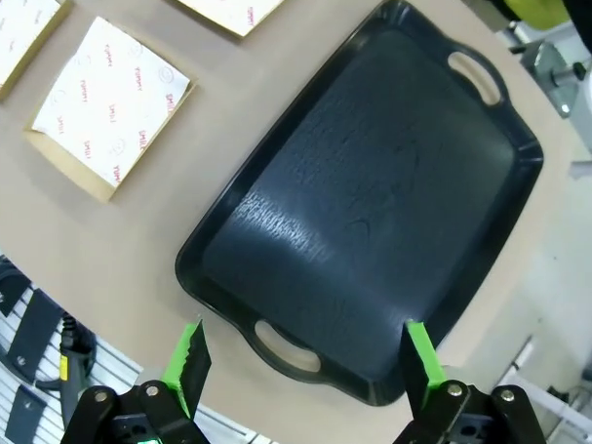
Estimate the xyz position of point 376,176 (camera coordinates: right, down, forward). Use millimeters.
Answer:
(84, -48, 359)

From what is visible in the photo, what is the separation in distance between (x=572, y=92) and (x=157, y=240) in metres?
1.55

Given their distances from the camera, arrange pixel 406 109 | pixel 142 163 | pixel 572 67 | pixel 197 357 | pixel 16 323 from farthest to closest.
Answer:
pixel 572 67 > pixel 16 323 > pixel 406 109 > pixel 142 163 > pixel 197 357

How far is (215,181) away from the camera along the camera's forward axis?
336 millimetres

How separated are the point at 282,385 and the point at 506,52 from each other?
52.4 cm

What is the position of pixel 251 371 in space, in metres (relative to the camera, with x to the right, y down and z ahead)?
(-0.048, 0.159, 0.353)

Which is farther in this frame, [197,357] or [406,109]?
[406,109]

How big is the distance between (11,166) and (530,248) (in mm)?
652

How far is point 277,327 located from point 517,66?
472 mm

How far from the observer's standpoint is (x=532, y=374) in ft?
4.67

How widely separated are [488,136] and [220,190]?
0.32 m

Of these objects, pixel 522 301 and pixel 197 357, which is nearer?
pixel 197 357

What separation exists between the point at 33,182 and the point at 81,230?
3.11 inches

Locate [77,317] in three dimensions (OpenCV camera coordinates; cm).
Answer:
(-23.1, 9.9, 31.5)

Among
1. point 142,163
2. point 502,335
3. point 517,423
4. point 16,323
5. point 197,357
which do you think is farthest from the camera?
point 502,335

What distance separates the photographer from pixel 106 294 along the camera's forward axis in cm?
32.0

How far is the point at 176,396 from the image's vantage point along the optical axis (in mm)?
95

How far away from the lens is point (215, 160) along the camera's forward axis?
335 mm

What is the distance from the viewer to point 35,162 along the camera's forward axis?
298mm

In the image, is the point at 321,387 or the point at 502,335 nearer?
the point at 321,387

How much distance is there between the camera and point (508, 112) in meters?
0.37

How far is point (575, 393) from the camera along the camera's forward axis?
4.917 ft

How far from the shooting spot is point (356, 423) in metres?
0.38
